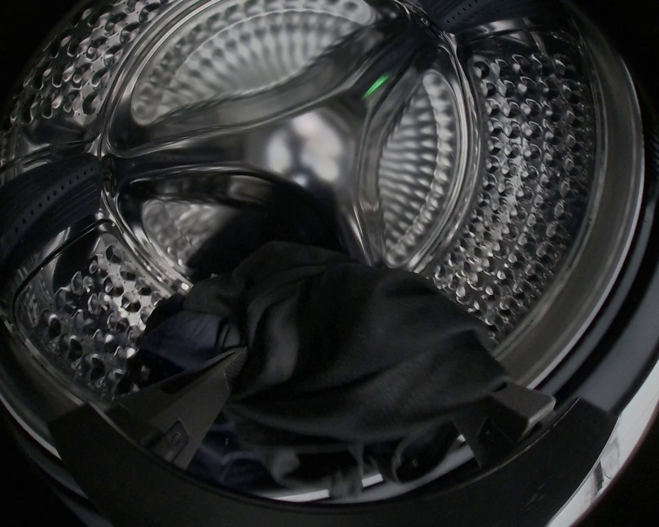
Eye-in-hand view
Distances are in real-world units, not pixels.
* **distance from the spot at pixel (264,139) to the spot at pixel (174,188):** 107 millimeters
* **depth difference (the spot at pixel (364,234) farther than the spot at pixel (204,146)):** 78 millimeters
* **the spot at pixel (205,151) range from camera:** 122 millimeters
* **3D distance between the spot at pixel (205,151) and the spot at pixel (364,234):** 180 millimeters
